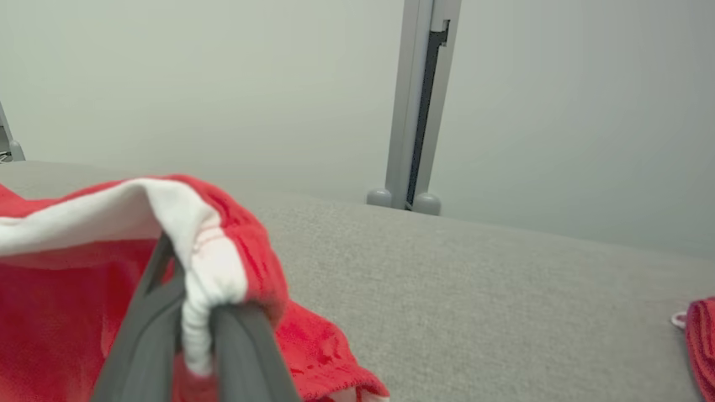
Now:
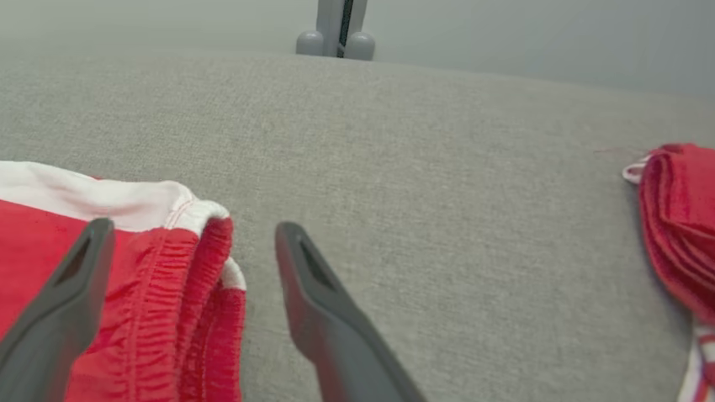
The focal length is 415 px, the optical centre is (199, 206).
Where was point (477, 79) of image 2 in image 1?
[534, 236]
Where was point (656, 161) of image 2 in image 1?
[695, 306]
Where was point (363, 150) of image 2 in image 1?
[433, 281]
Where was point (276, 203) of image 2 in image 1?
[359, 315]
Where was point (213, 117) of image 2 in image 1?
[303, 245]
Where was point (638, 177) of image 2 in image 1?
[684, 322]
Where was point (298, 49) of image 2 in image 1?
[369, 201]
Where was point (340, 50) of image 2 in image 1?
[407, 207]
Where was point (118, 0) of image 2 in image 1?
[214, 152]
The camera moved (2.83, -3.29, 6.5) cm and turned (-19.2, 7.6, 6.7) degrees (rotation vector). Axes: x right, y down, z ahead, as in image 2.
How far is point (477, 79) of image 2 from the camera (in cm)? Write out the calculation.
Same point in image 1: (534, 236)
Lens distortion: too large to triangulate
Depth by eye ≈ 31.2 cm
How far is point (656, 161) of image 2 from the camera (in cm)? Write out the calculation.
Same point in image 1: (695, 306)
Lens distortion: too large to triangulate
Depth by eye ≈ 19.6 cm
